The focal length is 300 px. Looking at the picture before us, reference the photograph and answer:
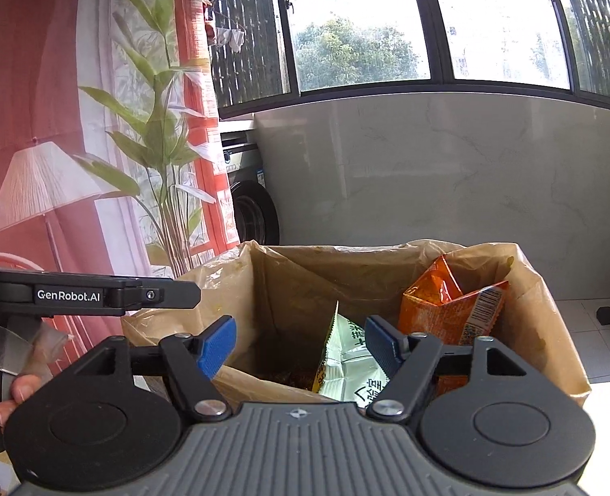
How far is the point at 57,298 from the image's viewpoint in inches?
4.04

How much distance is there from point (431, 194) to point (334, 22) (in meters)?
0.964

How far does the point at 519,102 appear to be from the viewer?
929 millimetres

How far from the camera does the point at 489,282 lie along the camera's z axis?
0.249 m

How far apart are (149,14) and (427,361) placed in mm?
799

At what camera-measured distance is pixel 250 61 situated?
1.449 meters

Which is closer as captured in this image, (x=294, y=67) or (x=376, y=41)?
(x=376, y=41)

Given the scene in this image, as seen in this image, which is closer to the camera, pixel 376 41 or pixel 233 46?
pixel 376 41

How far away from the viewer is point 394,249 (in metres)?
0.295

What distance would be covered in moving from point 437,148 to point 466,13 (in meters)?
0.740

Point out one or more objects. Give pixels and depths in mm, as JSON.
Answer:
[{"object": "orange bag", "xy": [455, 314], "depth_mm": 191}]

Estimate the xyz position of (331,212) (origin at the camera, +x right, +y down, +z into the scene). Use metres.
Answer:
(0.126, -0.170, 1.431)

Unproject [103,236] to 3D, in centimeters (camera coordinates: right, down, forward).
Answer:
(-38.5, -2.3, 48.8)

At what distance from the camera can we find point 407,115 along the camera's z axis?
1143 millimetres

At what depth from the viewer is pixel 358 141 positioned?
1261 mm

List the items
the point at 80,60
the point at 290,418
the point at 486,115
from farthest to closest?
the point at 486,115 → the point at 80,60 → the point at 290,418

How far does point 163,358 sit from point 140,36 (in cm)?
71.3

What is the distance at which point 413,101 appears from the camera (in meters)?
1.110
